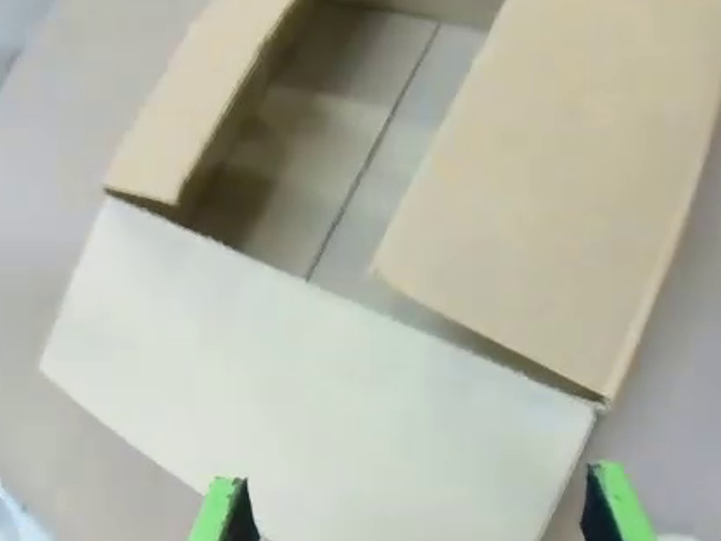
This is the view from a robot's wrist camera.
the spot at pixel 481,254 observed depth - 26.8 cm
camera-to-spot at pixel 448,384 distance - 28.5 cm
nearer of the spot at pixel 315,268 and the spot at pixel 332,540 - The spot at pixel 332,540
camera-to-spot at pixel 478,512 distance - 26.2 cm
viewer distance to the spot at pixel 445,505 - 26.9 cm
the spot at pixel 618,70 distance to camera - 27.8 cm
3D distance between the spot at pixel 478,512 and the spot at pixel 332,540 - 7.3 cm
